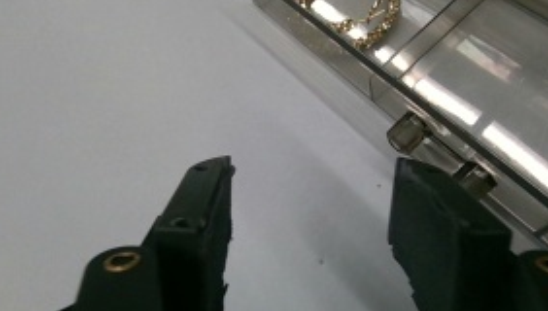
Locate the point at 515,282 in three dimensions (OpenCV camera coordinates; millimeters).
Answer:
(38, 20, 66)

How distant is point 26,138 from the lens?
8.08 inches

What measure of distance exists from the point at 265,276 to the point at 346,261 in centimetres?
2.9

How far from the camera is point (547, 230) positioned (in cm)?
13.1

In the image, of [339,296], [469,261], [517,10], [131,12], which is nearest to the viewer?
[469,261]

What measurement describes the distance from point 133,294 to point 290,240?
0.316 feet

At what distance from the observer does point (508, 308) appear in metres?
0.068

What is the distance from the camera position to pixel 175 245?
7.0 centimetres

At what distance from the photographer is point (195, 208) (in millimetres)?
77

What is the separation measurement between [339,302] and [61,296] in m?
0.111

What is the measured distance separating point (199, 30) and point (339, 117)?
0.084 m

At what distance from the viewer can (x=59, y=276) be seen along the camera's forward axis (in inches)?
6.75

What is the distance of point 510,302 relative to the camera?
67mm

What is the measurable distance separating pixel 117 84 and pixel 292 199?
106 millimetres

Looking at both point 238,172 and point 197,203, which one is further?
point 238,172

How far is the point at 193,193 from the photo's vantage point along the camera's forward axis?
83 mm

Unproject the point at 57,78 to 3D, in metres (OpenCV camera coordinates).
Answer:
(-0.111, -0.039, 0.215)

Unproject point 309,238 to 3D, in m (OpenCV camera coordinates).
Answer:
(0.013, 0.029, 0.150)

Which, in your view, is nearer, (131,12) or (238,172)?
(238,172)

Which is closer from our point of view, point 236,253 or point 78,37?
point 236,253

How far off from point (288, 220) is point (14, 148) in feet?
0.473

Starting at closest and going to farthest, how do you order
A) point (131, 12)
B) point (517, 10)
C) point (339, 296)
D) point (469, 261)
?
point (469, 261) < point (339, 296) < point (517, 10) < point (131, 12)

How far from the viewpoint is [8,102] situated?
8.59 inches
